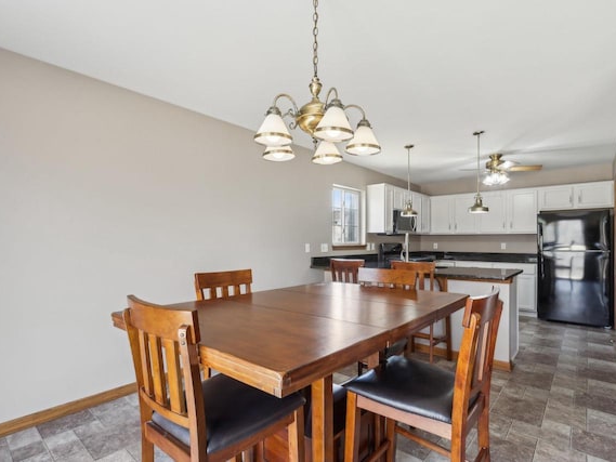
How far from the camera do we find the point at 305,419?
1.52m

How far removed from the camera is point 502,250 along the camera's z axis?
240 inches

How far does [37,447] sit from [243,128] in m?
2.95

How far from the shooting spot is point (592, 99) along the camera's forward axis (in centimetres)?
280

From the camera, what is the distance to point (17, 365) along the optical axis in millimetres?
2165

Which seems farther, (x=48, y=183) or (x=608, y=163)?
(x=608, y=163)

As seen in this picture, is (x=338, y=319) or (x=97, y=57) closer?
(x=338, y=319)

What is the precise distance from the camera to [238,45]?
2084 mm

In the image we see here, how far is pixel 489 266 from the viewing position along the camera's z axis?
5667mm

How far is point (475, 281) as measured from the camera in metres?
3.19

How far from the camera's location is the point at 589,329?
4405 millimetres

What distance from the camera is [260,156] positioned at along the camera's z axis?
368 centimetres

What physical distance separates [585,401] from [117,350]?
3494 mm

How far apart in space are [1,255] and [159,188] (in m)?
1.12

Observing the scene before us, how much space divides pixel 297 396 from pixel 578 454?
173 centimetres

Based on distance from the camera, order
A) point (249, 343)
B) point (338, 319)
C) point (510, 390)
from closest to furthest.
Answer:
point (249, 343) < point (338, 319) < point (510, 390)

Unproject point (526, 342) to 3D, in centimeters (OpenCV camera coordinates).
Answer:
(250, 128, 390)

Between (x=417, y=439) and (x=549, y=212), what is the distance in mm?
4584

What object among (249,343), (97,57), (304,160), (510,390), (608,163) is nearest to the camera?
(249,343)

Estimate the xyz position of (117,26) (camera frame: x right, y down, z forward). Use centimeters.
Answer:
(-106, -114, 189)

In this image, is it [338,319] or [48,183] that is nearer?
[338,319]

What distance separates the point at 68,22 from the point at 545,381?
4.18 m

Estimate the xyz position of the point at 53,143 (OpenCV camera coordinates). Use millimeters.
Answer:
(-1733, -598, 2323)
